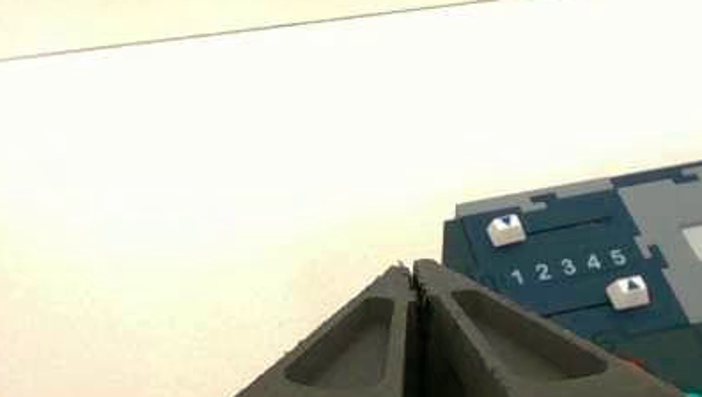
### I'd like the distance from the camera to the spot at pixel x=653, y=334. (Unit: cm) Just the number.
40.4

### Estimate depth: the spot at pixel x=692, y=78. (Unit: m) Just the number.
0.644

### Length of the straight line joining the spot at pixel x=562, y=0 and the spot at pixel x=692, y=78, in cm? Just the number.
15.2

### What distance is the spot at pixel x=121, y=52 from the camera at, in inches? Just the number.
28.9

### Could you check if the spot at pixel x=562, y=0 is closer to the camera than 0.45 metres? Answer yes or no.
no

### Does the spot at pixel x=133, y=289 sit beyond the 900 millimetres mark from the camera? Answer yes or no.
no

